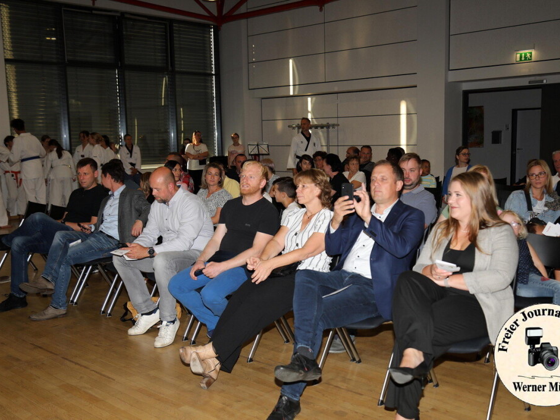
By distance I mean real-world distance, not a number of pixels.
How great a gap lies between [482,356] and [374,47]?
905cm

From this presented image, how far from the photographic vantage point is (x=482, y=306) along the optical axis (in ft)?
9.25

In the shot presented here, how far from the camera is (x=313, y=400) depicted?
3225mm

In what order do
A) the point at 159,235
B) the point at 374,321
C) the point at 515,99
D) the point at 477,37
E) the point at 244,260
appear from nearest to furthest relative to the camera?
the point at 374,321 < the point at 244,260 < the point at 159,235 < the point at 477,37 < the point at 515,99

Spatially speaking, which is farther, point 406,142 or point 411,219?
point 406,142

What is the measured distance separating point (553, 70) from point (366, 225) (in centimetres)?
774

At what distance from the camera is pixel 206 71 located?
48.2 feet

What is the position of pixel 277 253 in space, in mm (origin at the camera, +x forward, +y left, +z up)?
(3816, 16, -293)

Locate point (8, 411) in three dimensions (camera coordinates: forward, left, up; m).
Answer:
(3.21, 1.52, -1.13)

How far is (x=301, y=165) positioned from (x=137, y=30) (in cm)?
774

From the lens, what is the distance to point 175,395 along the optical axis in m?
3.36

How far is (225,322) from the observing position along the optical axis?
3391 mm

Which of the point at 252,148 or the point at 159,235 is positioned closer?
the point at 159,235

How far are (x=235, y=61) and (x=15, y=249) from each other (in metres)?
10.0

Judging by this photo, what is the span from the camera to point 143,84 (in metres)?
13.8

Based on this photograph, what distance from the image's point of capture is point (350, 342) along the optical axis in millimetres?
3673

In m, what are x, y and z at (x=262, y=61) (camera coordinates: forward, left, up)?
(13.79, 0.42, 3.62)

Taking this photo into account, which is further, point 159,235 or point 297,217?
point 159,235

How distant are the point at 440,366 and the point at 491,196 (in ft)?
4.29

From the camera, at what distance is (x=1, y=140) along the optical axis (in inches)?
450

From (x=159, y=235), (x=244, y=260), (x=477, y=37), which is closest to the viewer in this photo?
(x=244, y=260)

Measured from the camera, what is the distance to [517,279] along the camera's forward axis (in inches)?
135

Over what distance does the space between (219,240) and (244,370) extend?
0.96 m
